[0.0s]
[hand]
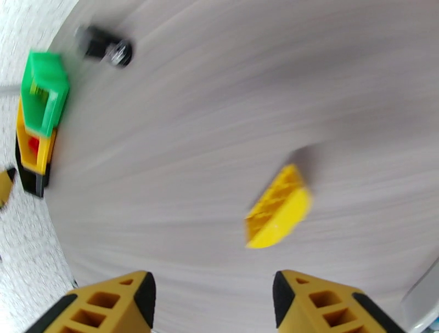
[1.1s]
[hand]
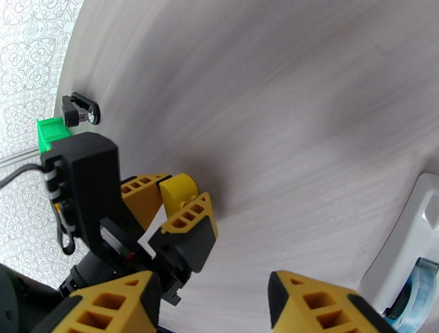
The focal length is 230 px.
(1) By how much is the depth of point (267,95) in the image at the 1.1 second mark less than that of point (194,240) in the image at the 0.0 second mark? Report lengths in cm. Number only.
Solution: 9.1
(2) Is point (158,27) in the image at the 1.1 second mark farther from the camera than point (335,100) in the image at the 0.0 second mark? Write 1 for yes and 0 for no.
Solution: 1
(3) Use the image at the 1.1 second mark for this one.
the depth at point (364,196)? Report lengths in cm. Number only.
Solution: 13.1
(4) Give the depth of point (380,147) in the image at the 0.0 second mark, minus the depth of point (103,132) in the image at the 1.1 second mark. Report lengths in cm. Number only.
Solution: -20.0
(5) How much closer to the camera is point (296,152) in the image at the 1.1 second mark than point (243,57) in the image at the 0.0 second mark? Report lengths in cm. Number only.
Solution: 2.4
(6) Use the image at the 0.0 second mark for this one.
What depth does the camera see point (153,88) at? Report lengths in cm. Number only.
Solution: 23.7
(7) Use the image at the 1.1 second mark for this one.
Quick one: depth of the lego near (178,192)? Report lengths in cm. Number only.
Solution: 20.7
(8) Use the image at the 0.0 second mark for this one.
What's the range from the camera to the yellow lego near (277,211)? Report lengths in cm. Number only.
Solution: 15.9
